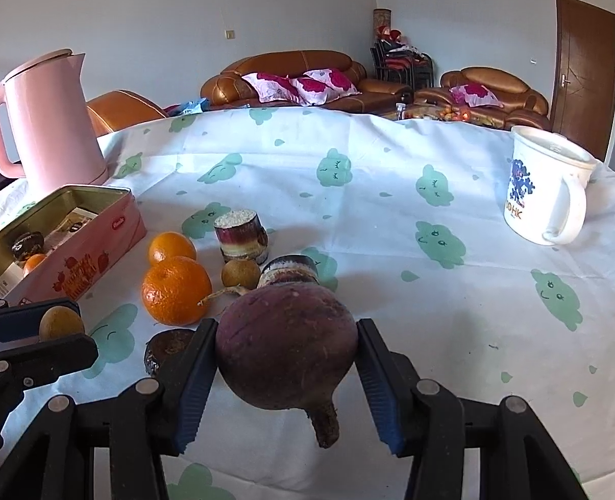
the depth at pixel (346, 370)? 4.0 in
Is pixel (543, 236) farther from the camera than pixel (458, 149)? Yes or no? No
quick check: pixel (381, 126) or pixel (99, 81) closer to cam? Pixel (381, 126)
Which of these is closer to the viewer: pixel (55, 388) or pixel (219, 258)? Pixel (55, 388)
